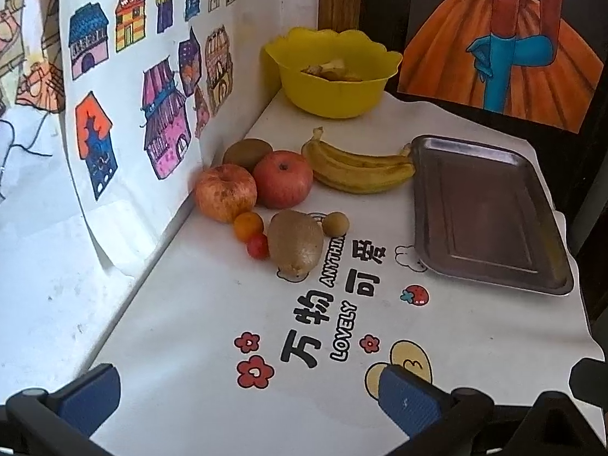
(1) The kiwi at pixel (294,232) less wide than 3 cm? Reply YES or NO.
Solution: NO
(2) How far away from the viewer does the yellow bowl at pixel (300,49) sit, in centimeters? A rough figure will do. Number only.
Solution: 64
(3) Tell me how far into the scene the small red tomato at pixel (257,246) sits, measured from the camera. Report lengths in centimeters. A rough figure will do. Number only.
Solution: 41
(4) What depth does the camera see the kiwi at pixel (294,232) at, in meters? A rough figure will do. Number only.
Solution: 0.39
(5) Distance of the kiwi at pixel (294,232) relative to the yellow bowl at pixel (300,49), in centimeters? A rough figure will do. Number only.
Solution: 44
